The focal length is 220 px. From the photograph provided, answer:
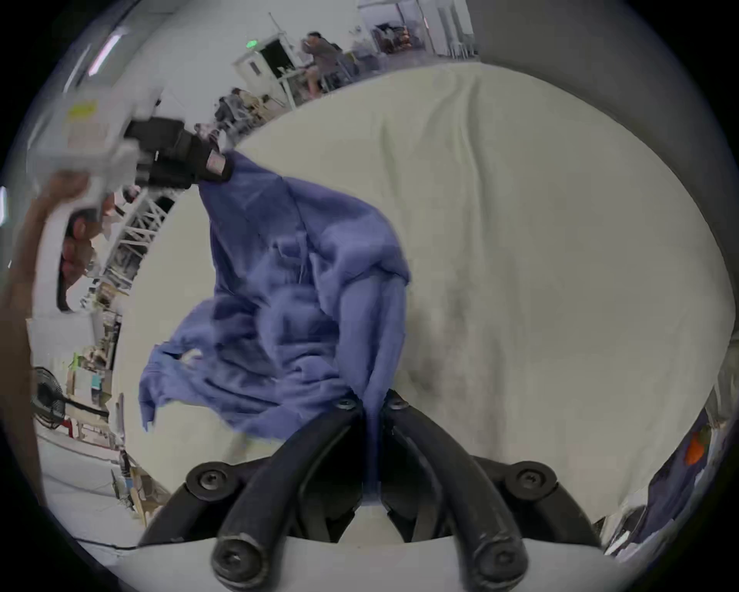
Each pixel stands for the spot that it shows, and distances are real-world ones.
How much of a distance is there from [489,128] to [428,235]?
261 mm

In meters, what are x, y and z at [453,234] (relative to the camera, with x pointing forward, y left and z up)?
(0.191, -0.079, 0.058)

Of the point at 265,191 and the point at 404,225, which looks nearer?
the point at 265,191

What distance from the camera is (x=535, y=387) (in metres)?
0.118

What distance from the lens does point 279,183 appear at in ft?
0.558

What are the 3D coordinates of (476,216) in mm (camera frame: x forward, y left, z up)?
(190, -105, 78)

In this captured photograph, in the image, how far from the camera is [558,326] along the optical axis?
0.127m

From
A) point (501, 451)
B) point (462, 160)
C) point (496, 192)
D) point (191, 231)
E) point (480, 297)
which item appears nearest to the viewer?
point (501, 451)

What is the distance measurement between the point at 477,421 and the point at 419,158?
305mm

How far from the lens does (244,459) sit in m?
0.159

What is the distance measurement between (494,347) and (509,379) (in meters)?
0.026

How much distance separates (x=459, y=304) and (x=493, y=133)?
29.7 cm

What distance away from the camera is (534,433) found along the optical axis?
0.104 m

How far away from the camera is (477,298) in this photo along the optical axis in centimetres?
16.0

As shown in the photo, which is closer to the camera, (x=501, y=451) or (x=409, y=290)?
(x=501, y=451)

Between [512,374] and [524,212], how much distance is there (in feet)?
0.516

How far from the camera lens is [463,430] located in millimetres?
125

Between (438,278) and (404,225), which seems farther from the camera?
(404,225)

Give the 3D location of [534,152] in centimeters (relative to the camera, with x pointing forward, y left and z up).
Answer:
(20.4, -23.0, 20.0)

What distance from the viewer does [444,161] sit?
240mm

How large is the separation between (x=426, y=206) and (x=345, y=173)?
0.153 meters

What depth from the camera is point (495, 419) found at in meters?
0.120

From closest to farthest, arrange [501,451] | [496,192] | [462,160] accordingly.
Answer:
[501,451]
[496,192]
[462,160]
